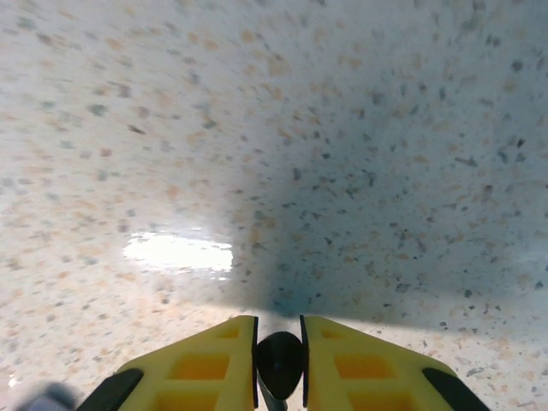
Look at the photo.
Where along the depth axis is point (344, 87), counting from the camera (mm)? Around 80 mm
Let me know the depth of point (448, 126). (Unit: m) Around 0.080 m
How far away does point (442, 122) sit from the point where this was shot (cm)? Around 7.9 cm
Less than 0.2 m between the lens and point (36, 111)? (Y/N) Y
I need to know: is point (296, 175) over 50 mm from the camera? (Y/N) Y
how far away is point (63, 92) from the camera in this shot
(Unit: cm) Around 9.0 cm
